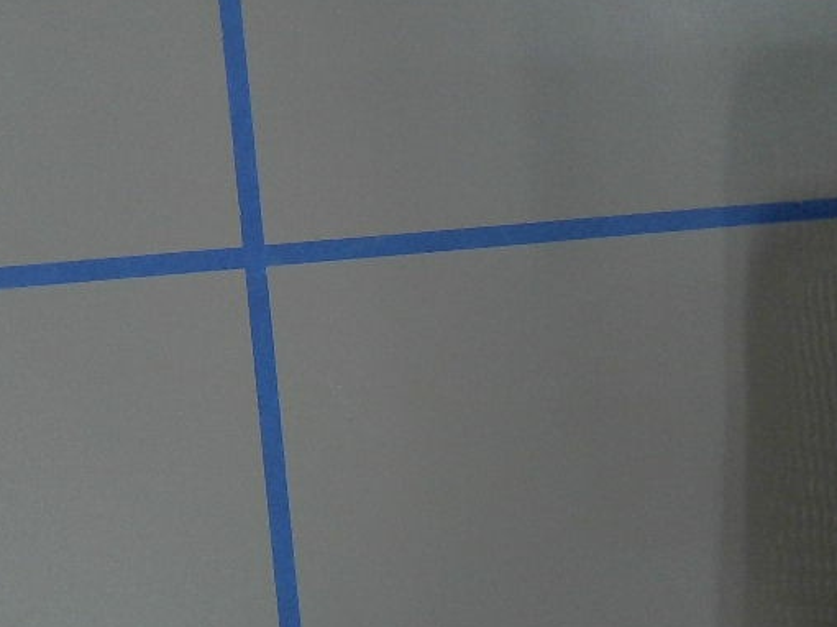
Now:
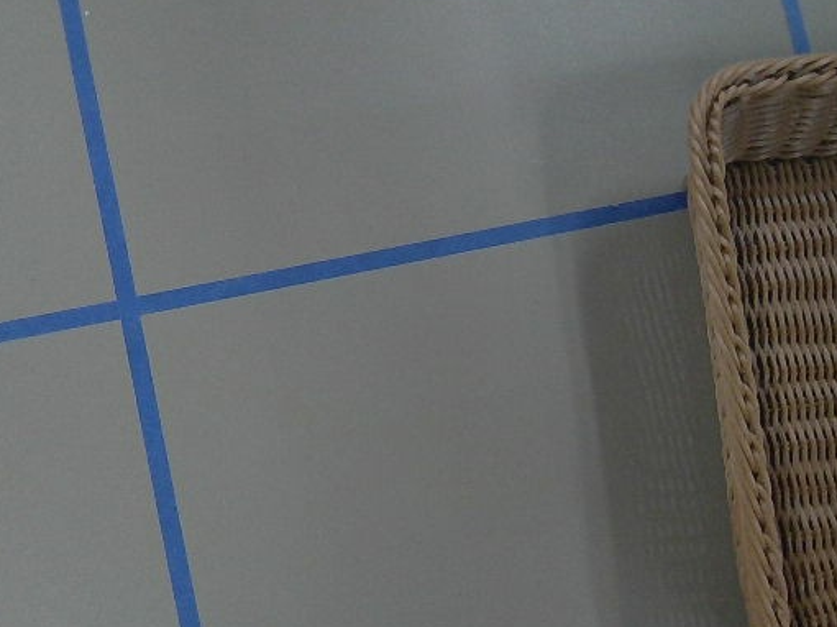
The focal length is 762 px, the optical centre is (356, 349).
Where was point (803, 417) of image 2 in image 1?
out of view
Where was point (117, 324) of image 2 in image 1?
[240, 273]
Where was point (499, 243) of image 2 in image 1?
[667, 230]
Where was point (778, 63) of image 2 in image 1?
out of view
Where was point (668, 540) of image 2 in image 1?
[804, 572]
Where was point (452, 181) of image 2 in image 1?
[624, 154]
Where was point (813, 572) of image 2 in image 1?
out of view
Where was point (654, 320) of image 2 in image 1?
[822, 334]
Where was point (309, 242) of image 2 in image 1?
[459, 205]
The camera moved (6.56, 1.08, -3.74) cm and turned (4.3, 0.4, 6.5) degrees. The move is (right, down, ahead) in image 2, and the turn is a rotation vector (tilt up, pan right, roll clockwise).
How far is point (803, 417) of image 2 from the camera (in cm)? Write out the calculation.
Match in image 1: out of view, so can't triangulate
Depth by eye: about 40.6 cm
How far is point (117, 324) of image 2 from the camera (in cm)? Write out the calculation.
Match in image 1: (240, 273)
Lens distortion: small
Corrected for the turn = (240, 273) rotated by (-4.3, -0.4, -6.5) degrees = (230, 344)
Disparity in x = 230 - 117 = 113 px
Pixels from centre = 230 - 356 = -126 px
Depth = (focal length * move right - pixels from centre * move ahead) / disparity = (762 * 6.56 - (-126) * (-3.74)) / 113 = (4998.72 - 471.24) / 113 = 4527.48 / 113 = 40.1 cm
